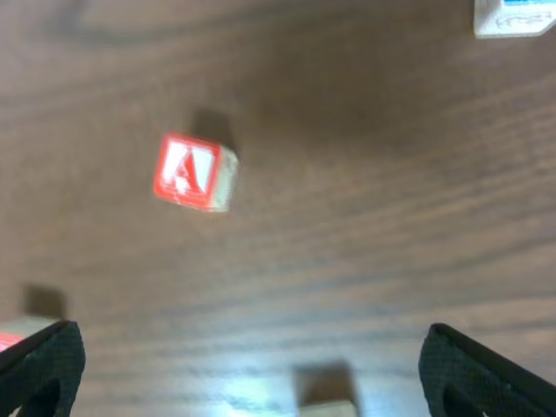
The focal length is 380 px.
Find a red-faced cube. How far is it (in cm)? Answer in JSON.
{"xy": [197, 163], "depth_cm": 17.7}
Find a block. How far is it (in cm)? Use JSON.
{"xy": [506, 17], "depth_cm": 15.9}
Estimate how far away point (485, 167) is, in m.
0.180
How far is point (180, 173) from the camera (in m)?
0.178
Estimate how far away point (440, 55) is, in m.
0.183
